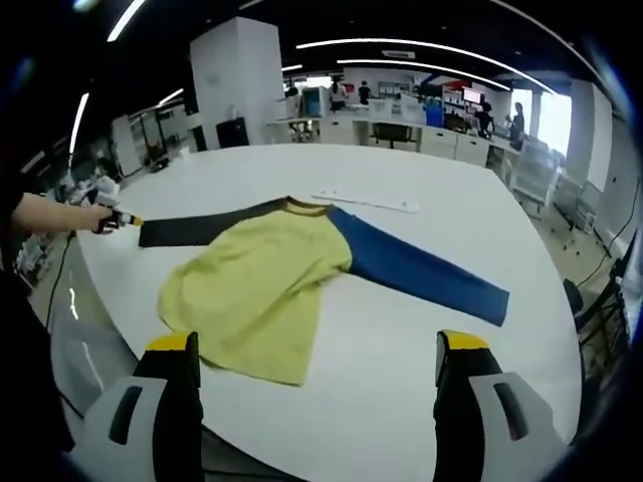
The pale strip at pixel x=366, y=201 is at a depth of 0.552 meters.
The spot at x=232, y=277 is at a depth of 0.367 meters.
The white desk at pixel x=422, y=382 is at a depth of 0.203 meters.
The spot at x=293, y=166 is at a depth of 0.817 meters.
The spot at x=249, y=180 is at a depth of 0.745 meters.
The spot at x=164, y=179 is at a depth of 1.000 meters.
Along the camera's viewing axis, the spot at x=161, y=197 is 0.766 meters out.
